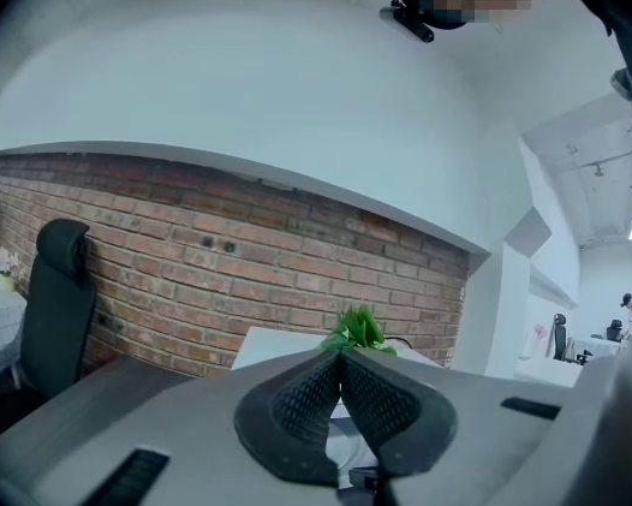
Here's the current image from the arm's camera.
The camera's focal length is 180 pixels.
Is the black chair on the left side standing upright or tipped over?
The black chair on the left is standing upright.
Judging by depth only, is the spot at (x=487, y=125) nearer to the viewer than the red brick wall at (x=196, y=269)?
no
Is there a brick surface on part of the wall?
Yes, there is.
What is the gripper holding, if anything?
The gripper doesn't appear to be holding anything.
